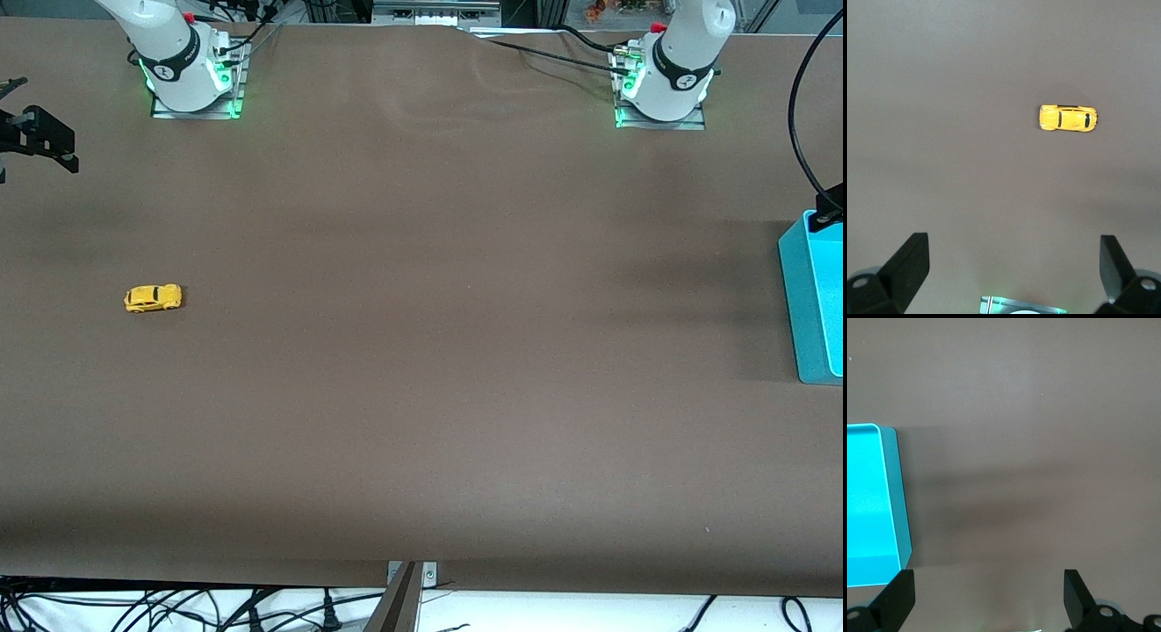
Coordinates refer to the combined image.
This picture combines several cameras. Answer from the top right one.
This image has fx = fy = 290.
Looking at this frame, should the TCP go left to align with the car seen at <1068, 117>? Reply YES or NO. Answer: NO
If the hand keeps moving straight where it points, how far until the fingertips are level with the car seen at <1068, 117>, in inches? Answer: 14.5
